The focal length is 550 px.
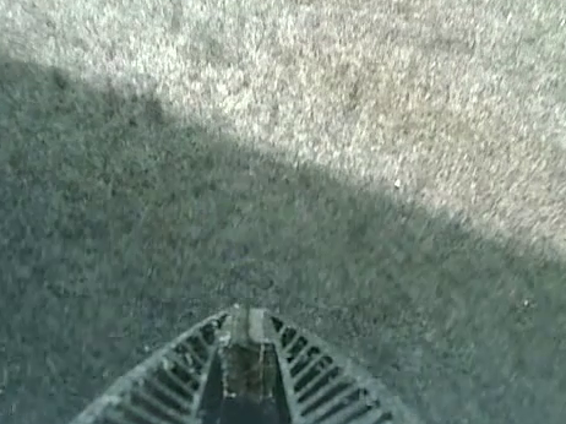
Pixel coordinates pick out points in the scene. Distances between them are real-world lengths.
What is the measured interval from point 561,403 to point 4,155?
0.16 m

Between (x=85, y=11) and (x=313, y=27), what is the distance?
65 mm

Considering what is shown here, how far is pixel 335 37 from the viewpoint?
16.1cm

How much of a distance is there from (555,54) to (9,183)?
15.4 cm

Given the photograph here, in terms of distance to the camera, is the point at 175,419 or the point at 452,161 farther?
the point at 452,161

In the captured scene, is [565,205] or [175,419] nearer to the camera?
[175,419]

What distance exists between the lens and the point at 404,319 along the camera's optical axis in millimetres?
141

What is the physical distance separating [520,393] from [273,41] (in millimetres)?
116

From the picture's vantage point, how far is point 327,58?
0.16 m

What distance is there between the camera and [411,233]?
0.481ft

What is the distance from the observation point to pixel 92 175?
14.9cm

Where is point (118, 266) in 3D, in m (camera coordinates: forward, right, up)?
(0.143, -0.042, -0.014)

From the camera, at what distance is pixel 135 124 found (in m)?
0.15

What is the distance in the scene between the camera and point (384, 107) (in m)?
0.16

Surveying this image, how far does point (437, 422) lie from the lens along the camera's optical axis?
134 millimetres

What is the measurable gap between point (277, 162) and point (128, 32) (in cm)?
5.7

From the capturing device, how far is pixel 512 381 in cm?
13.7

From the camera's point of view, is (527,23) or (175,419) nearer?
(175,419)

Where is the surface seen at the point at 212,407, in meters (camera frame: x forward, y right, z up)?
(0.104, -0.013, -0.037)

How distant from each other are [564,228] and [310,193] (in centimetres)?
6.8

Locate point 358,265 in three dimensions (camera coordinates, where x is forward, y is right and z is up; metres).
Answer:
(0.144, 0.020, -0.014)
